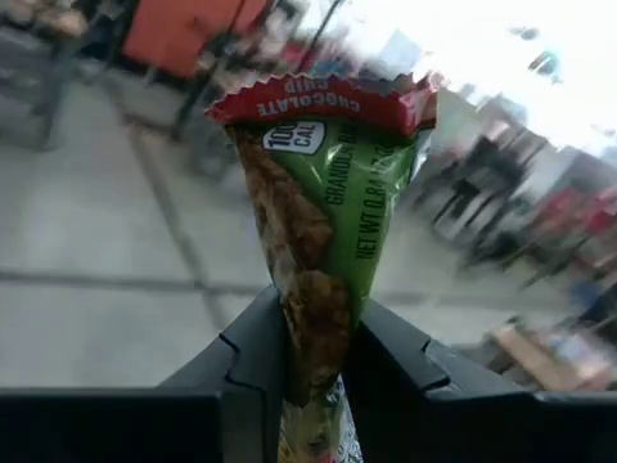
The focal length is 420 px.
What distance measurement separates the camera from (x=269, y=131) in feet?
0.245

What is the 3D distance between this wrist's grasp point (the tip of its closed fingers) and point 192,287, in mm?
2102

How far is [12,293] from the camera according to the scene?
150.6 centimetres

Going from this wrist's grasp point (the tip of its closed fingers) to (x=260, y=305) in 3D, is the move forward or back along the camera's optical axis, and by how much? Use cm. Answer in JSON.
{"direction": "back", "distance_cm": 1.9}

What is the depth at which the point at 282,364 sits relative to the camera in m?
0.084

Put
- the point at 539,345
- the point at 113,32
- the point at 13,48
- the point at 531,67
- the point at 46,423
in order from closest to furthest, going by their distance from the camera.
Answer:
the point at 46,423 → the point at 539,345 → the point at 13,48 → the point at 113,32 → the point at 531,67

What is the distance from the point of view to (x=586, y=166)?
399.0 cm

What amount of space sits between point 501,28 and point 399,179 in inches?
178.31

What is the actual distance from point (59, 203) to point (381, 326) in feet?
7.897

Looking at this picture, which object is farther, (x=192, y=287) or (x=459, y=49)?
(x=459, y=49)

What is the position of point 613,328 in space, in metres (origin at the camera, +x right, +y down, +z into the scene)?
(1.844, 0.589, 2.628)

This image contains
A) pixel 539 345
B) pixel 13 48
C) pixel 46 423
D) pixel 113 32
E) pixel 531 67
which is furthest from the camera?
pixel 531 67

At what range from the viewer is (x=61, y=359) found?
4.593 feet

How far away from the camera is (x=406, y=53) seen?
3.725 m

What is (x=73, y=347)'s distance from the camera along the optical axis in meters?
1.465

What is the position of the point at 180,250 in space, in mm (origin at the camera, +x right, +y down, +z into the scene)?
(-729, 106, 2320)

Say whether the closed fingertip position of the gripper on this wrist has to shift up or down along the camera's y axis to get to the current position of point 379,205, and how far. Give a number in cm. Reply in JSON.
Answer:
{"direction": "up", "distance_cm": 2.4}

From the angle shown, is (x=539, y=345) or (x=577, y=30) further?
(x=577, y=30)

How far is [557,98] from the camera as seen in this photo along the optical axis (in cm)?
392.8

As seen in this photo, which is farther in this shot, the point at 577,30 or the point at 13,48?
the point at 577,30

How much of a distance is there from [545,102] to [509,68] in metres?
0.449

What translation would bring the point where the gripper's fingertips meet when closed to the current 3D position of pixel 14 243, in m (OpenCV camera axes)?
(-1.281, 0.033, 1.602)

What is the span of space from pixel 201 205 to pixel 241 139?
9.461ft

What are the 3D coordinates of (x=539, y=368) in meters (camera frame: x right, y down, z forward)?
(0.845, 0.504, 1.578)

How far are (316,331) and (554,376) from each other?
5.966ft

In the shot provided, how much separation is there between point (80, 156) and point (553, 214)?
13.612ft

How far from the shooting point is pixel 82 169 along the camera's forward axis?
2.449 m
